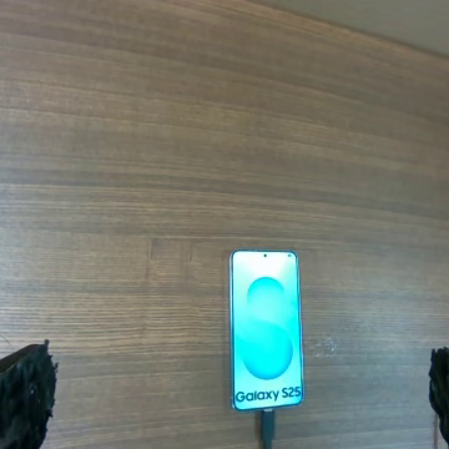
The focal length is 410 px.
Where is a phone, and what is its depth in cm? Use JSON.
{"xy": [265, 270], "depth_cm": 39.4}
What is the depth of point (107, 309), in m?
0.347
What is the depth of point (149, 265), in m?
0.366
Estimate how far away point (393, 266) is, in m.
0.457
